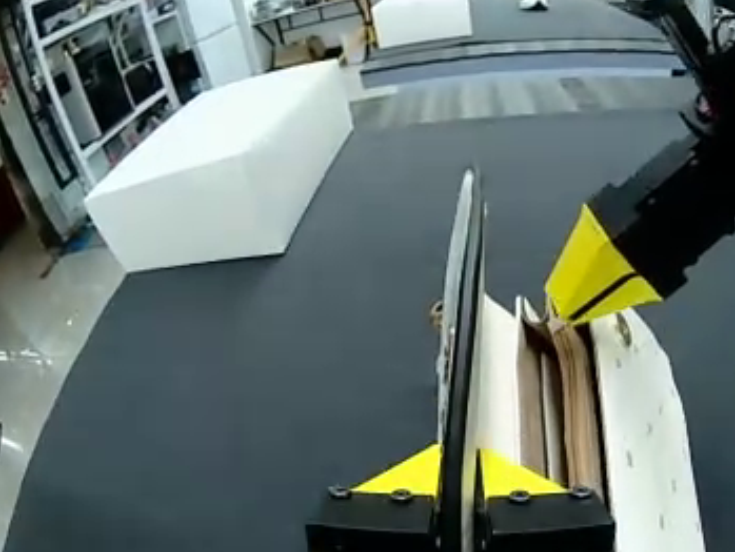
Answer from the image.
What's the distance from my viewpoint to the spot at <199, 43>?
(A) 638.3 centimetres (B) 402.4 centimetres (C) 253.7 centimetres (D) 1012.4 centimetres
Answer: (B) 402.4 centimetres
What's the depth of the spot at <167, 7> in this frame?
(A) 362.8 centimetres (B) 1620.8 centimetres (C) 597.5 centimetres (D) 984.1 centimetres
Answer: (A) 362.8 centimetres
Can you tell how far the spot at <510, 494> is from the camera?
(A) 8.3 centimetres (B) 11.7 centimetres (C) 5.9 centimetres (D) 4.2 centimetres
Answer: (A) 8.3 centimetres
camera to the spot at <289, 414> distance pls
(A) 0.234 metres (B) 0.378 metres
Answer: (B) 0.378 metres
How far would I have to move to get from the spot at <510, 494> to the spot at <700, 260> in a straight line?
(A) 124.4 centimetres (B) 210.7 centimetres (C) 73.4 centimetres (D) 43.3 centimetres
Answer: (D) 43.3 centimetres
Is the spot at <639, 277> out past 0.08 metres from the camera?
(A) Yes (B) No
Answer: (A) Yes
